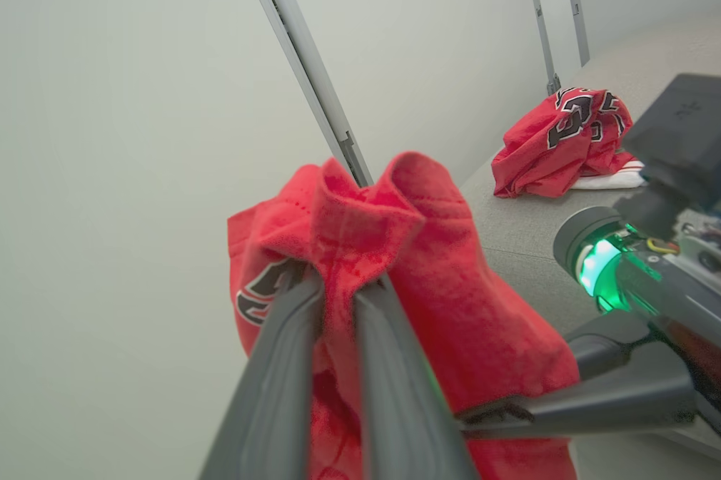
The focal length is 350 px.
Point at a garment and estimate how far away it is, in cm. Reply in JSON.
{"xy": [562, 143], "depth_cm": 45.3}
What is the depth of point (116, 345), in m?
0.546
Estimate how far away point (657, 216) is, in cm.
10.4
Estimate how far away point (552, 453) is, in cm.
13.2
